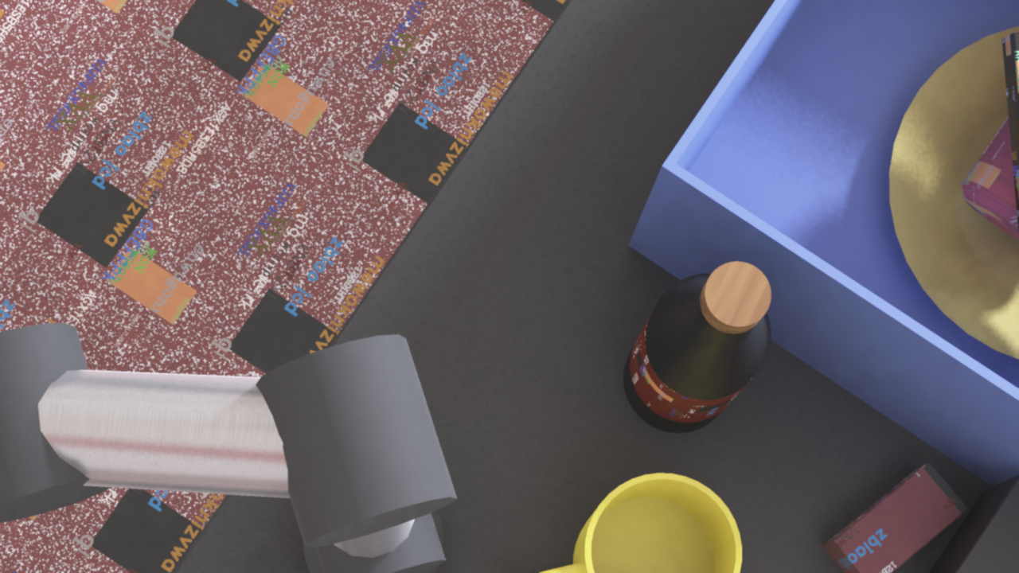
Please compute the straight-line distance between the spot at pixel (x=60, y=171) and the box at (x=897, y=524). 1.23 metres
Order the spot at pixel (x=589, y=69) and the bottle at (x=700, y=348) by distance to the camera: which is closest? The bottle at (x=700, y=348)
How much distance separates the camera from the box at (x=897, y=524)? 1.17 metres
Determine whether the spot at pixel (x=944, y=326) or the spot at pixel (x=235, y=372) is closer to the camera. The spot at pixel (x=944, y=326)
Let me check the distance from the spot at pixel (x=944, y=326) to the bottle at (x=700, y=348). 0.24 metres
